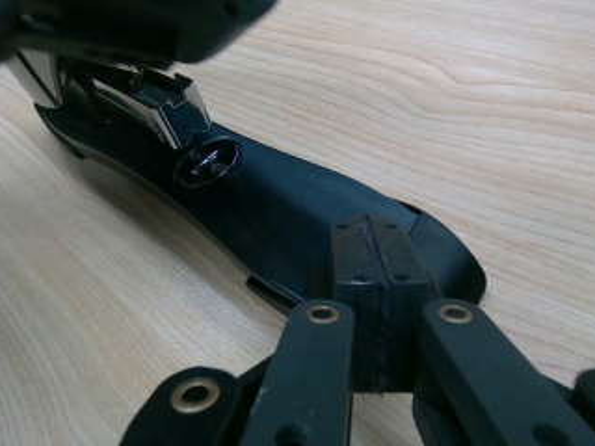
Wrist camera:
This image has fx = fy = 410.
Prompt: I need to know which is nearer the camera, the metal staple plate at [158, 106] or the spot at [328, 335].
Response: the spot at [328, 335]

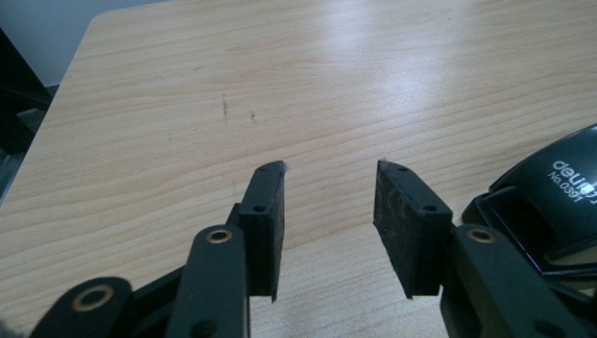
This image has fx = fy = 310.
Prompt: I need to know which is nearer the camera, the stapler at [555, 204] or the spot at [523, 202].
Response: the stapler at [555, 204]

